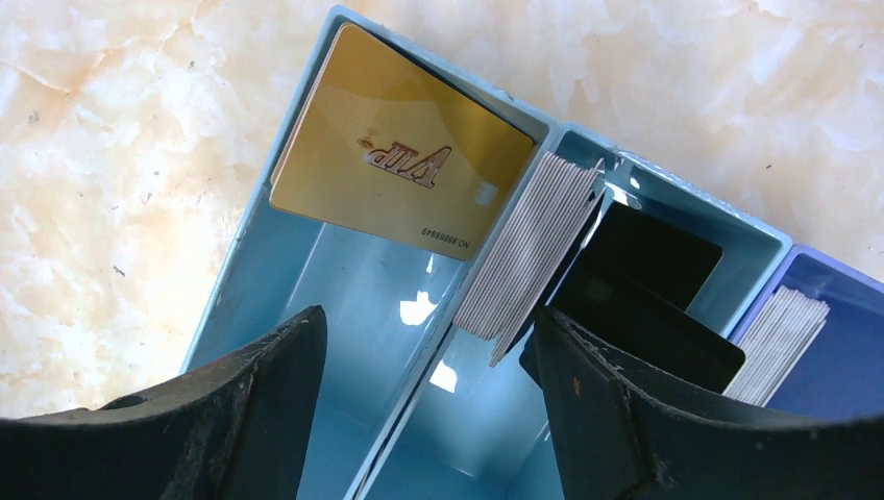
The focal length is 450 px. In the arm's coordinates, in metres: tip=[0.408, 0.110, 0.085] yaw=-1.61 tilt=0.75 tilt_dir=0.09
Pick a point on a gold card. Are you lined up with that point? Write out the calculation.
Gold card: pixel (401, 146)
Where the gripper would land if lowered vertically: (446, 280)
Error right in the image ≈ -0.009 m
Error up in the image ≈ 0.055 m
Image right, in the arm's axes = (cos(yaw), sin(yaw)) = (cos(-1.61), sin(-1.61)) = (-0.039, -0.999)
Image up, in the arm's axes = (-sin(yaw), cos(yaw)) = (0.999, -0.039)
Move = error right · image right + error up · image up = -0.009 · (-0.039, -0.999) + 0.055 · (0.999, -0.039) = (0.055, 0.007) m
Goal = tip + move = (0.408, 0.110) + (0.055, 0.007) = (0.463, 0.117) m
Length of the move = √(0.055² + 0.007²) = 0.055 m
Lined up (within 0.02 m)? 0.055 ≥ 0.02, so no
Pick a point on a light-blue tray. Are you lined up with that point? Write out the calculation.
Light-blue tray: pixel (240, 282)
Where the gripper would land if lowered vertically: (446, 280)
Error right in the image ≈ -0.067 m
Error up in the image ≈ 0.008 m
Image right, in the arm's axes = (cos(yaw), sin(yaw)) = (cos(-1.61), sin(-1.61)) = (-0.039, -0.999)
Image up, in the arm's axes = (-sin(yaw), cos(yaw)) = (0.999, -0.039)
Move = error right · image right + error up · image up = -0.067 · (-0.039, -0.999) + 0.008 · (0.999, -0.039) = (0.011, 0.067) m
Goal = tip + move = (0.408, 0.110) + (0.011, 0.067) = (0.419, 0.177) m
Length of the move = √(0.011² + 0.067²) = 0.068 m
Lined up (within 0.02 m)? 0.068 ≥ 0.02, so no
